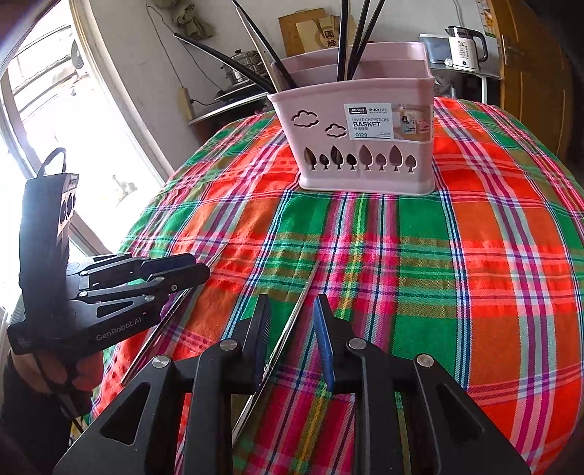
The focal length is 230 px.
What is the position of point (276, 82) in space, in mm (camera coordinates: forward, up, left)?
(180, 161, 13)

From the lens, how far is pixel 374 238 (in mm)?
166

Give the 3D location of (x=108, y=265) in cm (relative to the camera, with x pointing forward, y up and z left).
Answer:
(14.8, -1.7, 15.8)

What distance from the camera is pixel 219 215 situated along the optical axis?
251 mm

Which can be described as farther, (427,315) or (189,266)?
(189,266)

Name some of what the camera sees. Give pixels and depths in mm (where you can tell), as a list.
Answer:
- pink divided basket (365,146): 175 mm
- door (529,55)
- kettle (465,48)
- window (44,110)

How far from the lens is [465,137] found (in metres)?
0.220

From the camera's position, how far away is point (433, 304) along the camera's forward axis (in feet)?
0.390

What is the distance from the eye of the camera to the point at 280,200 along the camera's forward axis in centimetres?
23.0

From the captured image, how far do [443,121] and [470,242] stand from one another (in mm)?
268

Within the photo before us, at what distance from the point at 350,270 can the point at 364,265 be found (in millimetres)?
11

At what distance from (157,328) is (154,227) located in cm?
18.6

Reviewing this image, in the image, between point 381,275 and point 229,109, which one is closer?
point 381,275

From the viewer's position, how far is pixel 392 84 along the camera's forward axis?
0.119 metres

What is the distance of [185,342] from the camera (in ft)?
0.515

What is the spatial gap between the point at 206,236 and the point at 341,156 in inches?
6.37

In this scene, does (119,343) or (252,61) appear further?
(252,61)

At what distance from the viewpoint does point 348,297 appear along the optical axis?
0.466 feet
